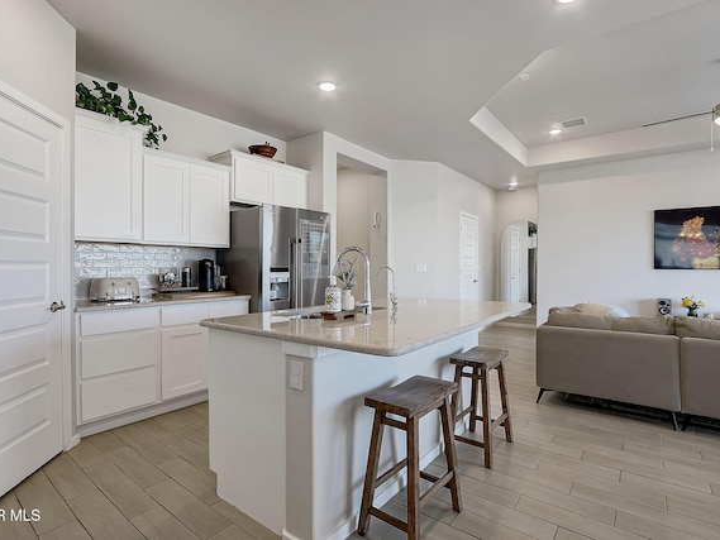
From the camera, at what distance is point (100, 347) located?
269cm

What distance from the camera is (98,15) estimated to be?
7.84ft

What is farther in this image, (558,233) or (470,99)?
(558,233)

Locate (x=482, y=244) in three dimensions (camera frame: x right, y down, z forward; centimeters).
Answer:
(236, -49, 747)

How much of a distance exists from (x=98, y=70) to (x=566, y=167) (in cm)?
590

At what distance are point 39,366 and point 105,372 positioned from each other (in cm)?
49

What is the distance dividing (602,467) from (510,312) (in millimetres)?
1062

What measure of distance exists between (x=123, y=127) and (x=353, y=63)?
6.08ft

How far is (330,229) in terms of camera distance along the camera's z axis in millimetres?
4462

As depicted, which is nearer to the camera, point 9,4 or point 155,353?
point 9,4

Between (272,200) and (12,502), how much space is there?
304 centimetres

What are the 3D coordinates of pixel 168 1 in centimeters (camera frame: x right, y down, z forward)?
(-112, -158, 226)

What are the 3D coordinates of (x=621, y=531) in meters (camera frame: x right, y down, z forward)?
(1.18, 1.18, 1.76)

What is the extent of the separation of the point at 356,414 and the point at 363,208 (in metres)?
4.50

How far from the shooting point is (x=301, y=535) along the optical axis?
1.60m

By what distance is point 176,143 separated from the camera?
3752 mm

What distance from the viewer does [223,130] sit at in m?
4.12

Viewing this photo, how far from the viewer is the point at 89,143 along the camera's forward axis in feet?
9.22

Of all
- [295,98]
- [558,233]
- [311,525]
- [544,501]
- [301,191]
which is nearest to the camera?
[311,525]

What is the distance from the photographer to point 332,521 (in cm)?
165

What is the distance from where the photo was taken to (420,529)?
1.74 metres

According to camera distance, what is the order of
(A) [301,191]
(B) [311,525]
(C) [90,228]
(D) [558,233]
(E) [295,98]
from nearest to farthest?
(B) [311,525], (C) [90,228], (E) [295,98], (A) [301,191], (D) [558,233]

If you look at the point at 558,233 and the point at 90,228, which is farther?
the point at 558,233
